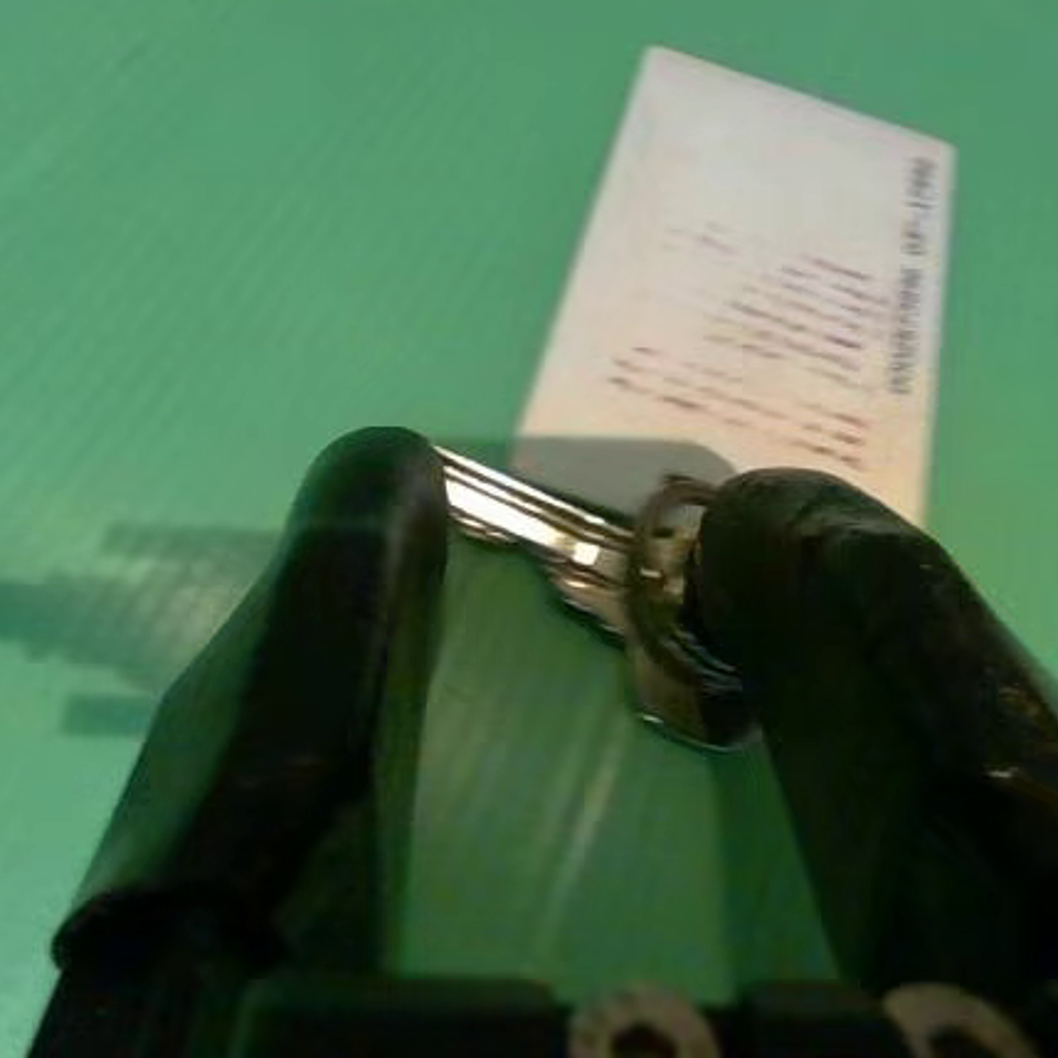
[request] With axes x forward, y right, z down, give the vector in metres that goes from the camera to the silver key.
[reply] (0.111, 0.012, 0.013)
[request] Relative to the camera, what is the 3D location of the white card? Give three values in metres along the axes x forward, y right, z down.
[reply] (0.133, 0.032, -0.018)
